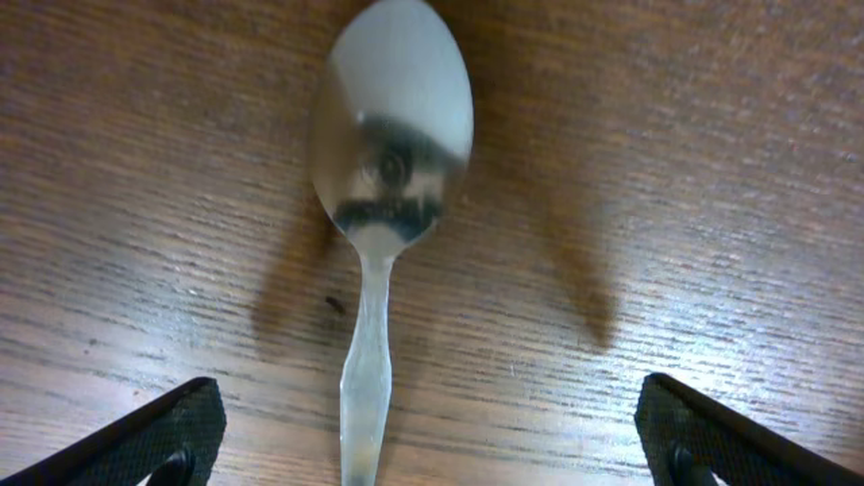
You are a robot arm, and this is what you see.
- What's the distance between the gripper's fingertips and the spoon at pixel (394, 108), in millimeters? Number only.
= 61
